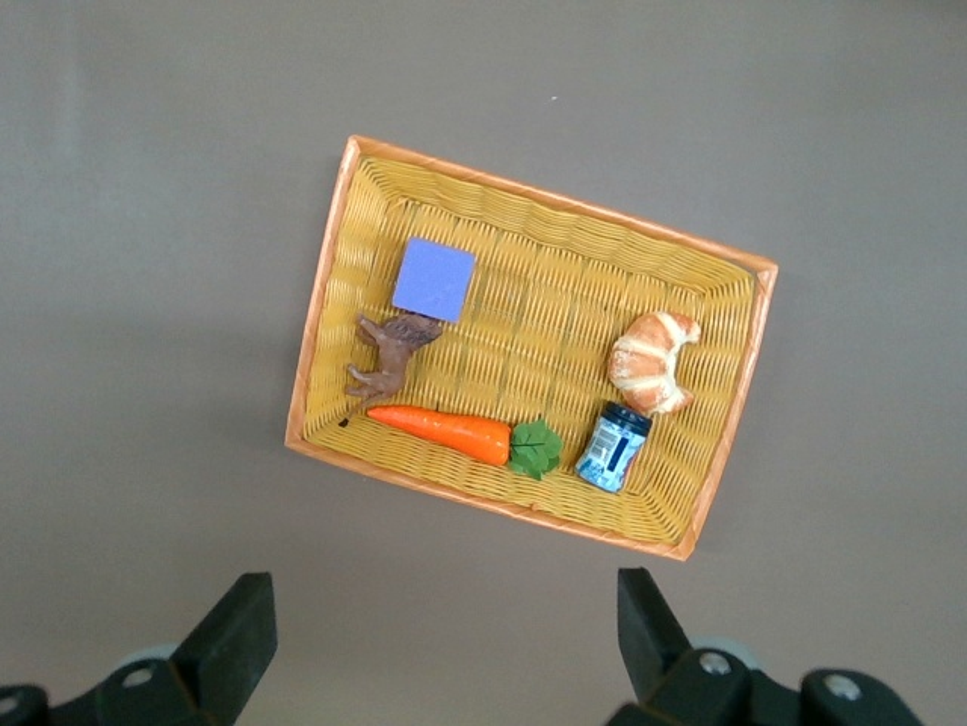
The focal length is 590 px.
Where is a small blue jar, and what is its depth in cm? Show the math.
Pixel: (623, 430)
Opposite edges: (594, 484), (632, 410)
Size in pixels = √((632 − 594)² + (484 − 410)²) = 83 px
True size ≈ 7.8 cm
Depth = focal length × true size / size in pixels = 590 × 7.8 / 83 = 55.4 cm
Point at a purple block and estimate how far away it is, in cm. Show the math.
Pixel: (434, 273)
Opposite edges: (424, 313), (443, 245)
Size in pixels = √((443 − 424)² + (313 − 245)²) = 71 px
True size ≈ 6.2 cm
Depth = focal length × true size / size in pixels = 590 × 6.2 / 71 = 51.5 cm
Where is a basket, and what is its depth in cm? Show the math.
Pixel: (568, 271)
Opposite edges: (313, 290), (739, 416)
Size in pixels = √((739 − 313)² + (416 − 290)²) = 444 px
True size ≈ 39.4 cm
Depth = focal length × true size / size in pixels = 590 × 39.4 / 444 = 52.4 cm
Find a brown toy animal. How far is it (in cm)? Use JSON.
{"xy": [404, 333], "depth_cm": 54.8}
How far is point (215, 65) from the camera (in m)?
0.55
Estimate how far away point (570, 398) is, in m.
0.58
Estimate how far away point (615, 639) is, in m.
0.61
